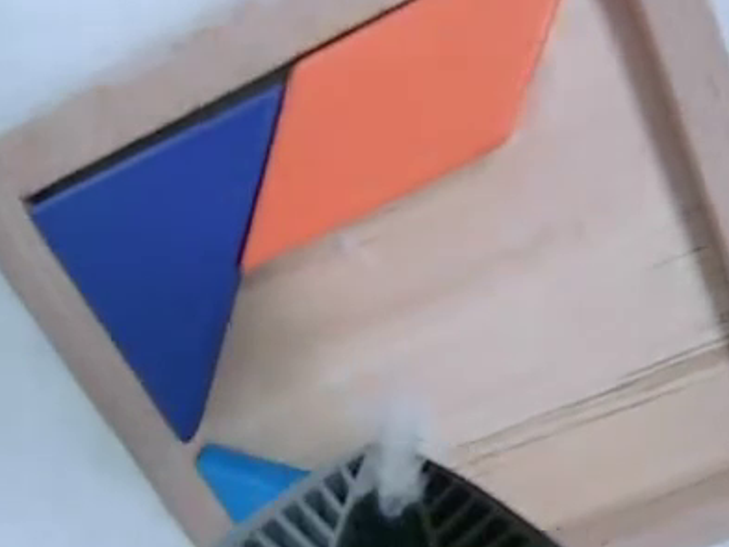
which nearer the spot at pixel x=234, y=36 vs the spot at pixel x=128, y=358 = the spot at pixel x=234, y=36
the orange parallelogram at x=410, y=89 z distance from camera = 12.3 centimeters
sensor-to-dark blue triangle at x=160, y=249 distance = 13.5 centimeters
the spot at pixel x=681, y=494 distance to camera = 15.1 centimeters
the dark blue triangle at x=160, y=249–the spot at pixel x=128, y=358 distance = 2.1 centimeters
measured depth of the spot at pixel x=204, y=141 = 12.7 centimeters
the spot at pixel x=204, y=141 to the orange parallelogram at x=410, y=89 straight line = 3.1 centimeters
